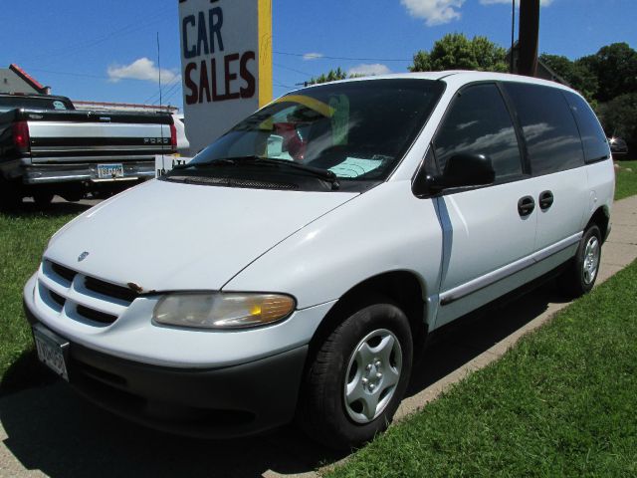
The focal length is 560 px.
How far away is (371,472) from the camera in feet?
7.72

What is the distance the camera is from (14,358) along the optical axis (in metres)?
3.35

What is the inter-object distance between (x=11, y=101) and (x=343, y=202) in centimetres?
1005

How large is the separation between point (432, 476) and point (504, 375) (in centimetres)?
108

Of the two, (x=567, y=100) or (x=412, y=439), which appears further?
(x=567, y=100)

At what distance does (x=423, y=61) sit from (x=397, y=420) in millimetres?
45395

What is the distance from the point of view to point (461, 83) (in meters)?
3.22

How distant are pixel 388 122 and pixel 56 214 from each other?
6954mm

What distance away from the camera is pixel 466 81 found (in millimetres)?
3275

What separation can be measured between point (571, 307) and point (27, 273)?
463 cm

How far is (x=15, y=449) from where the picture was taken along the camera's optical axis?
260cm

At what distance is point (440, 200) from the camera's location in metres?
2.81

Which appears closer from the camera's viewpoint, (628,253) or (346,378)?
(346,378)

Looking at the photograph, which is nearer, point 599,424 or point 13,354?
point 599,424

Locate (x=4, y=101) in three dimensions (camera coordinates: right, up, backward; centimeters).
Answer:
(-574, 252, -1019)

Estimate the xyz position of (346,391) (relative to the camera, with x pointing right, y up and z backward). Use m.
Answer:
(0.12, -0.65, -2.37)

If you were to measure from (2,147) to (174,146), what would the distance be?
2.50 metres

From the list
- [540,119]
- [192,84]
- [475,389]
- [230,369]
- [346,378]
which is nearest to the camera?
[230,369]

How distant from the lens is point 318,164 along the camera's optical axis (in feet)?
9.36

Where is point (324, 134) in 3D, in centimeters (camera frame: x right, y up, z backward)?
(4, 57, -308)

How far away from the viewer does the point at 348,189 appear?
254cm

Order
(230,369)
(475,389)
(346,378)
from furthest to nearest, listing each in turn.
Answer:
(475,389)
(346,378)
(230,369)

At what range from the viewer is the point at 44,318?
2416 millimetres
